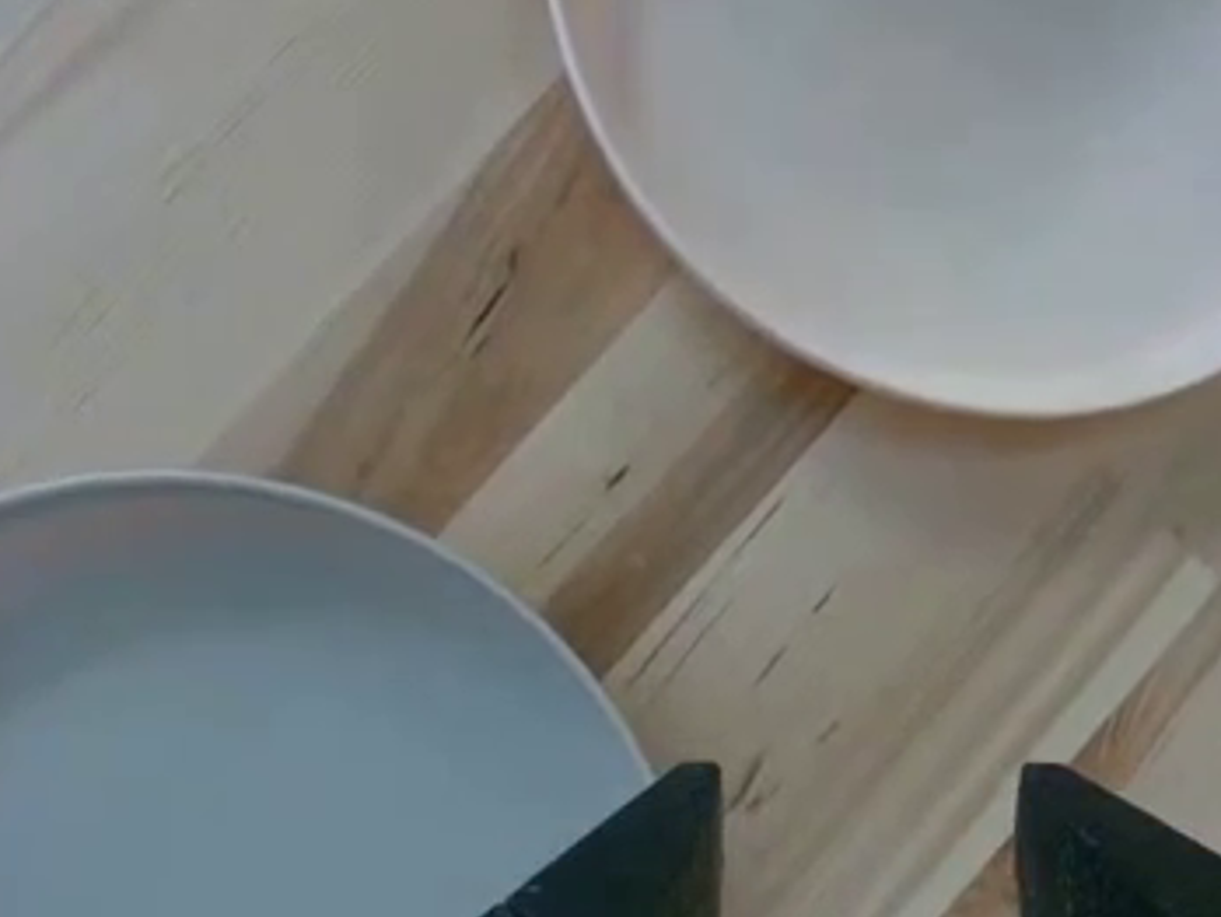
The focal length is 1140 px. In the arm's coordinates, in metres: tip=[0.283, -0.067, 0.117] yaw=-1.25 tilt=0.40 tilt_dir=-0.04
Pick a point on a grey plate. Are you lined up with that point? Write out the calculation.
Grey plate: pixel (162, 747)
Going straight down, the gripper lands at: (740, 722)
Error right in the image ≈ -0.115 m
Error up in the image ≈ -0.004 m
Image right, in the arm's axes = (cos(yaw), sin(yaw)) = (cos(-1.25), sin(-1.25)) = (0.315, -0.949)
Image up, in the arm's axes = (-sin(yaw), cos(yaw)) = (0.949, 0.315)
Move = error right × image right + error up × image up = -0.115 × (0.315, -0.949) + (-0.004) × (0.949, 0.315) = (-0.040, 0.108) m
New position = tip + move = (0.283, -0.067) + (-0.040, 0.108) = (0.243, 0.041) m
Distance to move = √((-0.040)² + 0.108²) = 0.115 m
Lined up (within 0.02 m)? 0.115 ≥ 0.02, so no
